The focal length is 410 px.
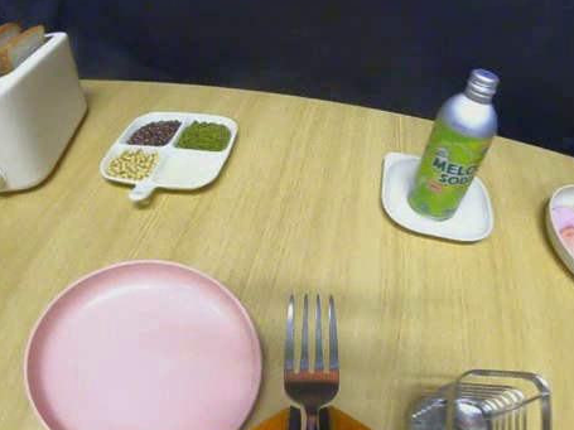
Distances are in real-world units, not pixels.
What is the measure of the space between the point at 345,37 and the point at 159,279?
549mm

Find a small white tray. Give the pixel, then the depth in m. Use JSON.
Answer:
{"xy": [462, 227], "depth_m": 0.441}

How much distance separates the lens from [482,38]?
0.572m

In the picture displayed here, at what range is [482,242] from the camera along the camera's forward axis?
430 mm

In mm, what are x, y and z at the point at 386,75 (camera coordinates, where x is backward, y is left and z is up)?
(-682, -172, 288)

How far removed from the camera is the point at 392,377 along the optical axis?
0.310 metres

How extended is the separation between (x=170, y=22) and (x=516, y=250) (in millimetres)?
743

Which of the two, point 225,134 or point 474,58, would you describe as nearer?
point 225,134

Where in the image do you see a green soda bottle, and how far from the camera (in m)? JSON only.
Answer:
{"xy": [454, 146], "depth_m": 0.368}

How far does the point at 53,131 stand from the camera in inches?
18.56

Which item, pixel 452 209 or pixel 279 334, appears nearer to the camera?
pixel 279 334

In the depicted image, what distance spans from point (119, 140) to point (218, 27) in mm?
352

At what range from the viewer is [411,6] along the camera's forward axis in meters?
0.568

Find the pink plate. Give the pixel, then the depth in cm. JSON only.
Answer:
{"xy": [144, 365], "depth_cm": 30.3}

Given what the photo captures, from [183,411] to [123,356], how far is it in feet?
0.249

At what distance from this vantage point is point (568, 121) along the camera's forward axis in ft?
2.065

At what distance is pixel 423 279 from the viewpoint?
390mm

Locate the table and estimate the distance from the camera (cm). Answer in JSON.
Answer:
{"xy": [313, 191], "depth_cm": 48.0}

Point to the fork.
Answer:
(312, 357)

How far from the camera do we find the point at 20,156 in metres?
0.416

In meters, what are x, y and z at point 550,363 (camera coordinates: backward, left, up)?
(-0.312, -0.252, -0.159)

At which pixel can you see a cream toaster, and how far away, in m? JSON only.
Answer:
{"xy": [14, 114], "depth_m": 0.379}
